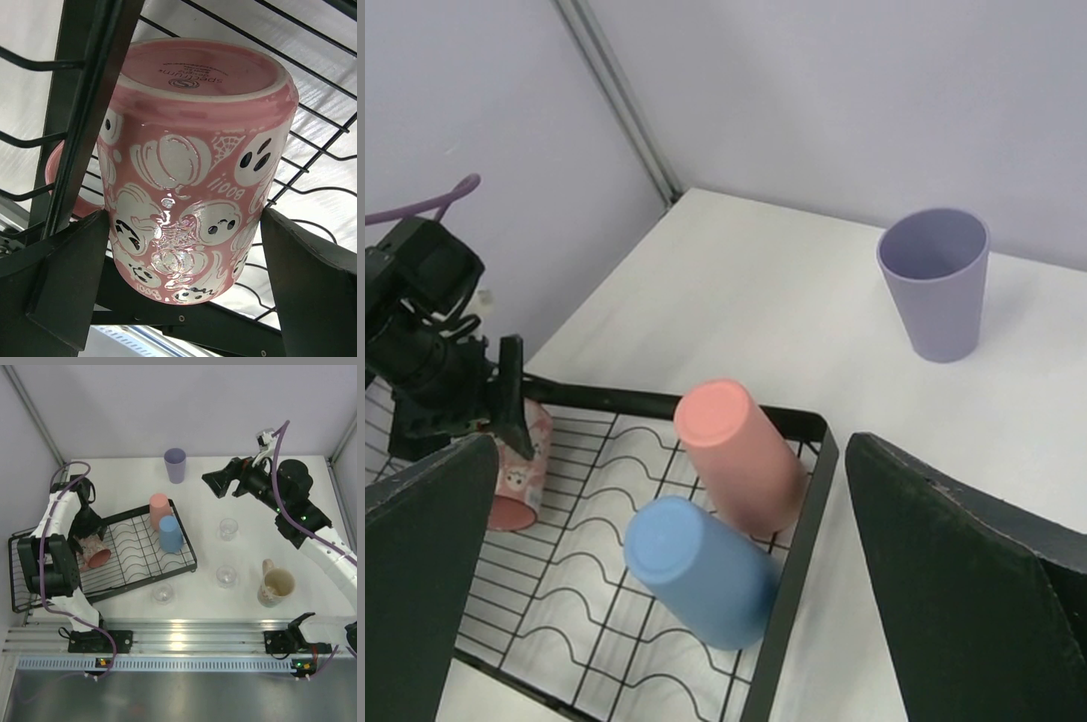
Tell me how much more distant the frame post near (618, 98) is than pixel (868, 491). Give it in inches. -> 26.6 inches.
Quick one: how much further out is pixel (685, 176) than pixel (810, 456) (inches)? -> 14.2 inches.
Tell me the distance from the camera to pixel (730, 569). Give it in inches. -> 15.7 inches.
Tell me the distance from the camera to pixel (748, 469). Give it in inches. -> 17.3 inches.
